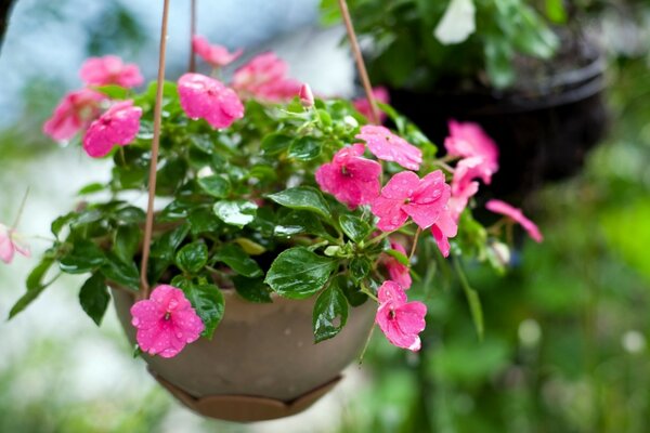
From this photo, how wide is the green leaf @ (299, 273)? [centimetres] ~3.4 centimeters
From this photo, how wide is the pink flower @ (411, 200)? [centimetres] ~5.4 centimeters
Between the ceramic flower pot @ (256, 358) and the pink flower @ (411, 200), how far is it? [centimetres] ~19.7 centimeters
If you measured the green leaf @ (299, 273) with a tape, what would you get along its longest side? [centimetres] ~5.1 centimeters
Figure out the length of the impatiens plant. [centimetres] ~40.1 centimeters
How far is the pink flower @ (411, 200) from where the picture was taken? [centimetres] ~88.5 centimeters
